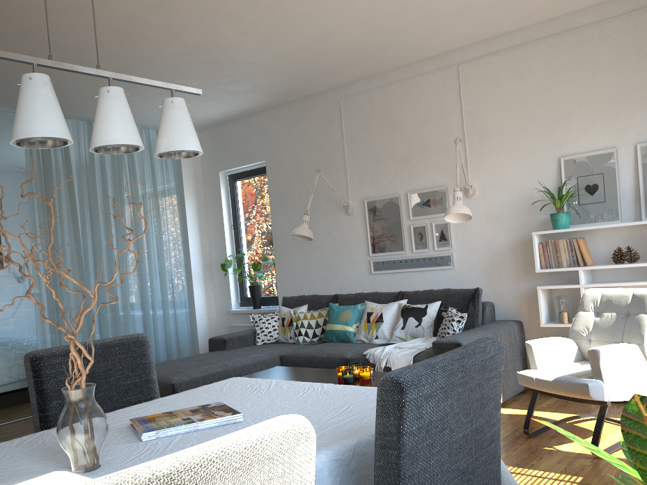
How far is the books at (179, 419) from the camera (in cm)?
170.5
